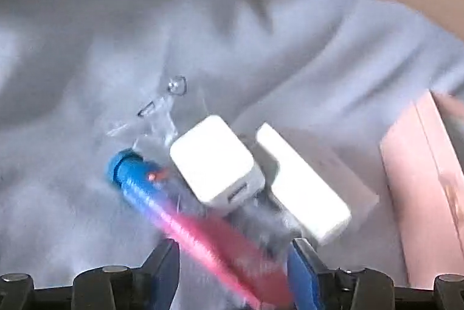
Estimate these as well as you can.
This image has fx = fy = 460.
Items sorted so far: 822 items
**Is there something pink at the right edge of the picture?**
Yes, a pink box-like object is partly visible at the right edge.

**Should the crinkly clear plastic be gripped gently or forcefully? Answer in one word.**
Gently

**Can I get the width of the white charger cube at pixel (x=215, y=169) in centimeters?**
Roughly 3.5 cm.

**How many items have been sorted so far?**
So far, 822 items have been sorted.

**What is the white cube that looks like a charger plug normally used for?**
Charging electronic devices

